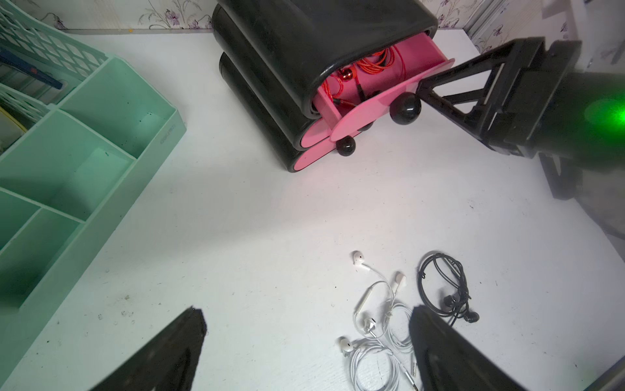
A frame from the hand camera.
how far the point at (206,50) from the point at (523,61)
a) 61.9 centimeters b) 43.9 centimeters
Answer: b) 43.9 centimeters
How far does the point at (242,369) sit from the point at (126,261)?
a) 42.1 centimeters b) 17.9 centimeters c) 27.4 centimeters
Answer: b) 17.9 centimeters
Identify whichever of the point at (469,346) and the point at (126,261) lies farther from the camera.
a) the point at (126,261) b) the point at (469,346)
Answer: a) the point at (126,261)
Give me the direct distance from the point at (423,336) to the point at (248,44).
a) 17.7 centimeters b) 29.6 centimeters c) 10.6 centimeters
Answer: b) 29.6 centimeters
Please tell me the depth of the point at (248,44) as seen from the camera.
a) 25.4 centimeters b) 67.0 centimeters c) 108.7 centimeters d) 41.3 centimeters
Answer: a) 25.4 centimeters
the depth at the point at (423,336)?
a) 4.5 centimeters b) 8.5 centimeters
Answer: b) 8.5 centimeters
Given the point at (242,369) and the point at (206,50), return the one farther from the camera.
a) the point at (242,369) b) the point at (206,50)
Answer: b) the point at (206,50)
